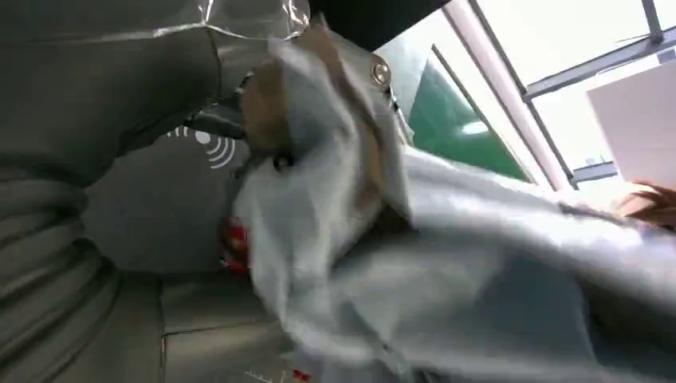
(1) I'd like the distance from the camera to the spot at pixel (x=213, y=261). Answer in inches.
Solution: approx. 9.7 inches
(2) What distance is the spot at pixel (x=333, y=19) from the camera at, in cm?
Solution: approx. 34.4 centimetres
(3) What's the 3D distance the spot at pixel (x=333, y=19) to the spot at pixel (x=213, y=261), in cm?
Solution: approx. 25.9 centimetres
